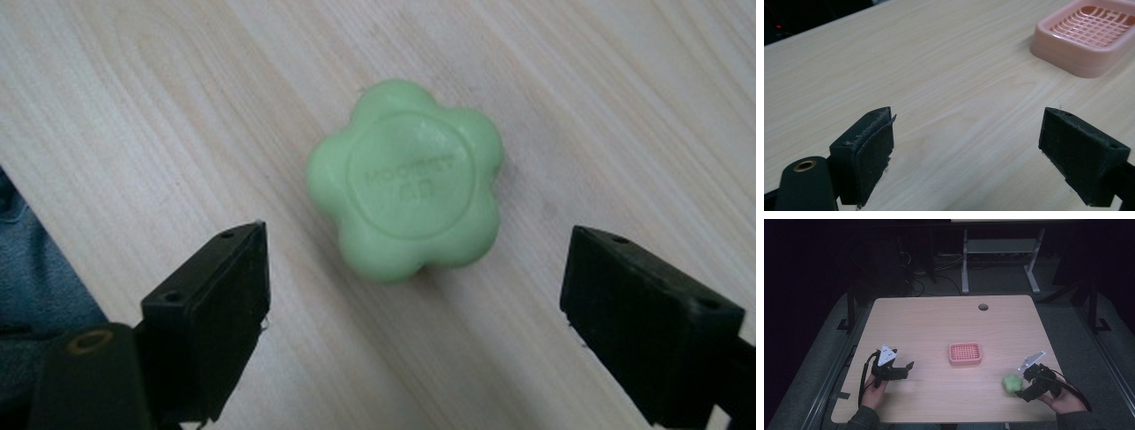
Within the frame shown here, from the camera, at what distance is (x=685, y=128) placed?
16.0cm

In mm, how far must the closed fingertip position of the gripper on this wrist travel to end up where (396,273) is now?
13

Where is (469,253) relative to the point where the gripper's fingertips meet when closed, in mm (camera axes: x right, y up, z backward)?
(20, -5, -8)

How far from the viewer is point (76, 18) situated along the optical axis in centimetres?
15.4

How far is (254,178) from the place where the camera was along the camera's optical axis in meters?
0.151

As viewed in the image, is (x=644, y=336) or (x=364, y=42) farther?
(x=364, y=42)

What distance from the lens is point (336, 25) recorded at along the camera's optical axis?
6.21 inches

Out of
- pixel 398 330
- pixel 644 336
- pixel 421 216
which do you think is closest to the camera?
pixel 644 336

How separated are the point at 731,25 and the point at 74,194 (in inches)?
10.89

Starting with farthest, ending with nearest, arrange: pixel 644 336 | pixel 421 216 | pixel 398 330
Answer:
pixel 398 330 → pixel 421 216 → pixel 644 336

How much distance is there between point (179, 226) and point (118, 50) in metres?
0.075

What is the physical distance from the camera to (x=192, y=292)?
0.212 feet

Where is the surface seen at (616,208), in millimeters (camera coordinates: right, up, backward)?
(97, 2, -156)

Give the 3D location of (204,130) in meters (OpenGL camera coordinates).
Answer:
(-0.068, 0.033, -0.152)

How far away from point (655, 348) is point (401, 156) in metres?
0.077

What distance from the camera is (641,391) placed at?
71mm

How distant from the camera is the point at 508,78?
158 mm

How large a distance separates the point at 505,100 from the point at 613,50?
5.2 centimetres

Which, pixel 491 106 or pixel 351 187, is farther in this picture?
pixel 491 106

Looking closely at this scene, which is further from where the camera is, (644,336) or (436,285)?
(436,285)

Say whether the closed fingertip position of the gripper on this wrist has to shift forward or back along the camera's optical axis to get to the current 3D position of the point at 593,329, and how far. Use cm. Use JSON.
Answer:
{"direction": "back", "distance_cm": 2.7}

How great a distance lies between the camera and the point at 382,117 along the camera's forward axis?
0.121 meters

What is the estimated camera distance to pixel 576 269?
0.091m

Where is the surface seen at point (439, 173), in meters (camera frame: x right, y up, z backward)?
(0.019, 0.013, -0.118)

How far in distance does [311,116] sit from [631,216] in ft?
0.444

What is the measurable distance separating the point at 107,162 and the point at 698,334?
0.184m

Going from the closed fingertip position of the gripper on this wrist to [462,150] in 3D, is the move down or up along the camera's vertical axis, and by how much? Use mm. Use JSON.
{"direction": "up", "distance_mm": 26}
